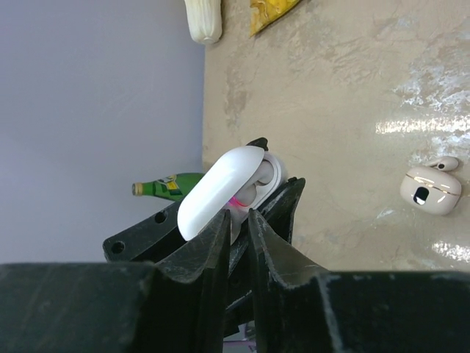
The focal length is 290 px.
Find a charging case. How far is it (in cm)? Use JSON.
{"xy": [429, 189], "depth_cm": 29.1}
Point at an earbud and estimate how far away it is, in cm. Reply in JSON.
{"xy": [446, 163], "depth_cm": 28.7}
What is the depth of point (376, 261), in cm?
36.4
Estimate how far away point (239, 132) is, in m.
0.606
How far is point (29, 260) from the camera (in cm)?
58.2
